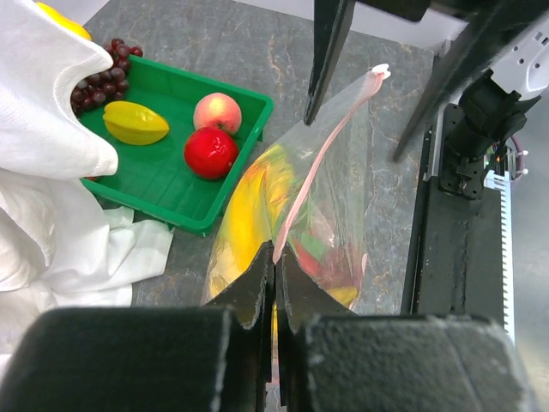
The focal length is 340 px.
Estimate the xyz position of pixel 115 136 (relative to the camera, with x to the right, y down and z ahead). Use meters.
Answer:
(-0.258, -0.110, 0.525)

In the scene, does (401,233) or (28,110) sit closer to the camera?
(28,110)

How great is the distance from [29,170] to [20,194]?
21 mm

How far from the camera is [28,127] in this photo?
19.1cm

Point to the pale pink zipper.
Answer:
(319, 160)

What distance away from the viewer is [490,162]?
1.853 ft

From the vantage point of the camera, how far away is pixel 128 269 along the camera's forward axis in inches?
16.75

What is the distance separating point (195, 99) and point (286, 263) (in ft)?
1.71

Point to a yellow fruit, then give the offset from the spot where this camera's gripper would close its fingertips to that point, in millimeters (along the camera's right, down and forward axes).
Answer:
(135, 123), offset (-213, -144, 350)

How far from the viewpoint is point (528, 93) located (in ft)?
1.40

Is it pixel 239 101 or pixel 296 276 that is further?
pixel 239 101

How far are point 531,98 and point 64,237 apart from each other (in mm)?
604

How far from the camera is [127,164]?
517mm

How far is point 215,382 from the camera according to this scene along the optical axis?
0.03m

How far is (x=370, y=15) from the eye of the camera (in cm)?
70.6

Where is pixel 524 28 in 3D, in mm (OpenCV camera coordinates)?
(98, -71, 133)

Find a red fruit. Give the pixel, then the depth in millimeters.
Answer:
(211, 153), 458 millimeters

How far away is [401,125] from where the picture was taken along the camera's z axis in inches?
23.59

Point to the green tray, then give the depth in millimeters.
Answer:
[163,184], 504 millimeters

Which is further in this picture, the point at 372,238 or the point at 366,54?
the point at 366,54

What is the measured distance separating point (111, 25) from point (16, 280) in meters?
0.64
